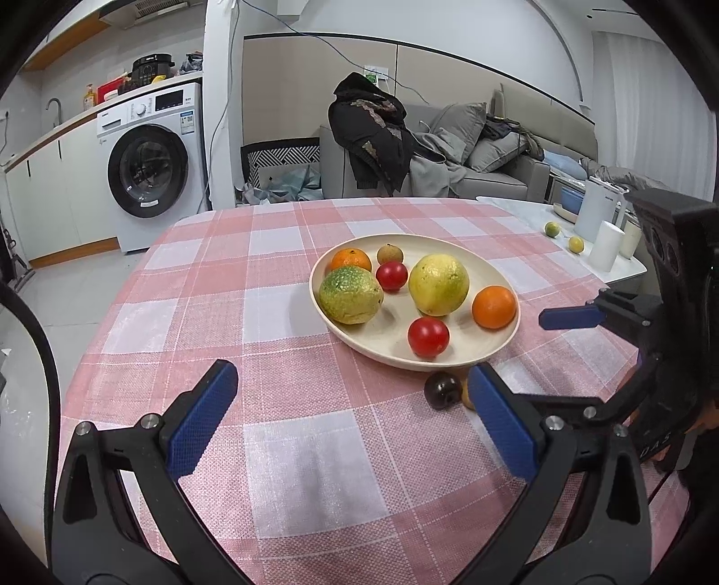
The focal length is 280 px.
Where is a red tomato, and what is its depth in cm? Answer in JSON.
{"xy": [428, 336], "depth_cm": 19.0}
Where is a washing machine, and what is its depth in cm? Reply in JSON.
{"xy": [151, 137], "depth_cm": 91.0}
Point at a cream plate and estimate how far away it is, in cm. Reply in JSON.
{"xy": [380, 340], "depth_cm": 21.7}
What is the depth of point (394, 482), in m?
0.126
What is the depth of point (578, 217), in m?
0.742
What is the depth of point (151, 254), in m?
0.318
